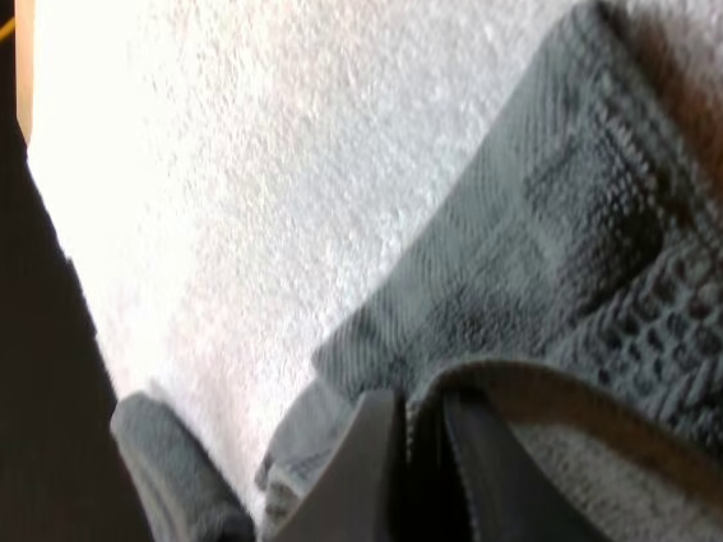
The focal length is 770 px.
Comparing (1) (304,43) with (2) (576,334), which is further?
(1) (304,43)

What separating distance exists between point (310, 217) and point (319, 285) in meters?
0.024

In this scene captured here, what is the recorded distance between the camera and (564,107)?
0.153 m

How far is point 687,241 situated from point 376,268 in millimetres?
107

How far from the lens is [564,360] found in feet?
0.553

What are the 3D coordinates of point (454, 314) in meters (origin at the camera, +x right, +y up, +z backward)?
(0.025, -0.011, -0.204)

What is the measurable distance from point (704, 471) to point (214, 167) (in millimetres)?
228

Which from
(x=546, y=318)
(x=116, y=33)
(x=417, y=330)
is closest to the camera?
(x=546, y=318)

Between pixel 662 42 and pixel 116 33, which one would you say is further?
pixel 116 33

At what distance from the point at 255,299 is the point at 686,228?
20.6 cm

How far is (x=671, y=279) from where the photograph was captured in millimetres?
143

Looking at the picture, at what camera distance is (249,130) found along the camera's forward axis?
279 mm

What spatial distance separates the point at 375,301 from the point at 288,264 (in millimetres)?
55

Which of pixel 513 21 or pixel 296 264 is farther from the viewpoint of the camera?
pixel 296 264

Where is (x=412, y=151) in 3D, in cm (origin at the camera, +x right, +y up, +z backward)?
(1.3, 3.1, -20.0)

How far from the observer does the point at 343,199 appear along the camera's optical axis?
236 mm

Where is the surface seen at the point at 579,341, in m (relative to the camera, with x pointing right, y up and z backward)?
(0.047, -0.015, -0.165)

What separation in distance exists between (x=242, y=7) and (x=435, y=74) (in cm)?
10.2

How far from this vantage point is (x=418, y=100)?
7.57 inches

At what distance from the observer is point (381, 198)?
0.218m

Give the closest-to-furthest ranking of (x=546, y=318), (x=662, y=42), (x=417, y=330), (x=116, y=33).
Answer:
(x=662, y=42) → (x=546, y=318) → (x=417, y=330) → (x=116, y=33)

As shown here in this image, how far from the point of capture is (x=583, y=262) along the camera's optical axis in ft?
0.523

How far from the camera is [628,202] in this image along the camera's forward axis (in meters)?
0.146
